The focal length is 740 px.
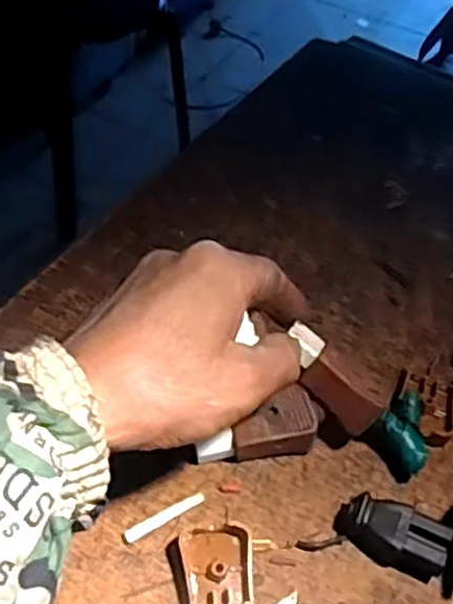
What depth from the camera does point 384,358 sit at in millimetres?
401

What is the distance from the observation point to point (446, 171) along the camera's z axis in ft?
1.682

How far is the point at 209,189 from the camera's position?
0.475 meters

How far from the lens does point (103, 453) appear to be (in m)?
0.262

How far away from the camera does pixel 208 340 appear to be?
0.290 metres

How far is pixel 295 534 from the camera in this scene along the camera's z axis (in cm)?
33.4

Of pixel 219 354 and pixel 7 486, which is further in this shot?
pixel 219 354

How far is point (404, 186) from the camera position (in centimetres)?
49.2

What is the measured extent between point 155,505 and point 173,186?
0.215 meters

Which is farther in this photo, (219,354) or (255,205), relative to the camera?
(255,205)

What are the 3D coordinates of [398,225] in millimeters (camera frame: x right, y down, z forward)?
(108, -48, 470)

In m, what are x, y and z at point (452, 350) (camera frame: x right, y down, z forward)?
(0.125, 0.027, 0.412)

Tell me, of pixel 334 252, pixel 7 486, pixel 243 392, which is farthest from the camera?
pixel 334 252

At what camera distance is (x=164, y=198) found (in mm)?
465

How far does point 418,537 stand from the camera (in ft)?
1.065

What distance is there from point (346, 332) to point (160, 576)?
0.557ft

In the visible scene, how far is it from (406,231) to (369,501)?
0.197 m

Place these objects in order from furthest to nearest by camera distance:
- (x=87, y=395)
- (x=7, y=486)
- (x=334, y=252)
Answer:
(x=334, y=252)
(x=87, y=395)
(x=7, y=486)

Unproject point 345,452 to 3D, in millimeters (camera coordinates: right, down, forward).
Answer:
(59, 75, 365)

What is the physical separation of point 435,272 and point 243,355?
0.631ft

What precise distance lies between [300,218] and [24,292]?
17.4 centimetres

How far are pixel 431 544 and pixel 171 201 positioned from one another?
0.254 m
